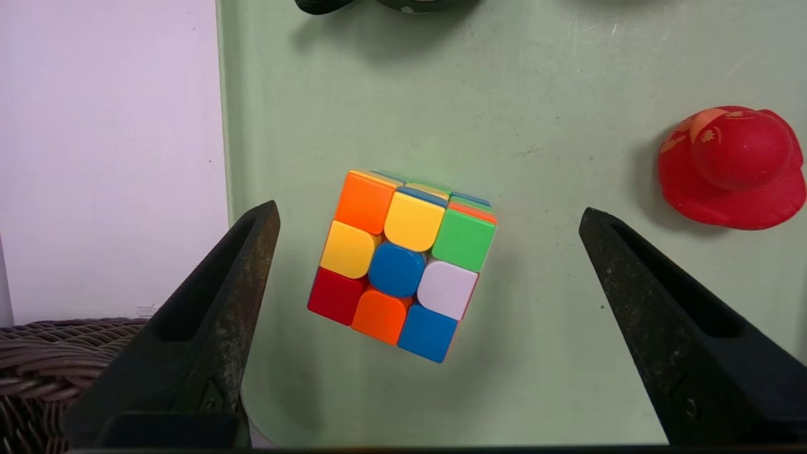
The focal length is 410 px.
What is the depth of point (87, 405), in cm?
6.1
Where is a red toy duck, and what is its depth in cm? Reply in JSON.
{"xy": [731, 166], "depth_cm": 13.2}
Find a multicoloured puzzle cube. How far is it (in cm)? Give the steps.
Pixel: (400, 265)
Endpoints: (328, 234), (474, 286)
Apparent size = √((474 - 328)² + (286 - 234)²) = 155 px
Physical size ≈ 5.5 cm
Distance from the camera = focal length × physical size / apparent size = 410 × 5.5 / 155 = 14.5 cm
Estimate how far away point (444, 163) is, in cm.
19.0
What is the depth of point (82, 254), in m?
0.248
